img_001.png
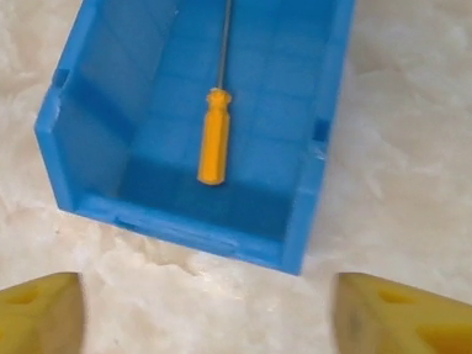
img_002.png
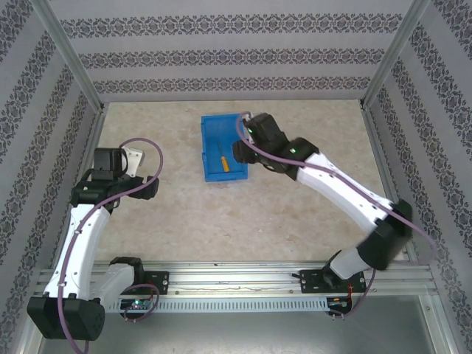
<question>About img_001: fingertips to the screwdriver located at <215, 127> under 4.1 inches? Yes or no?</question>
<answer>No</answer>
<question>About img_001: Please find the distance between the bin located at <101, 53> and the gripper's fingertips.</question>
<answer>9 inches</answer>
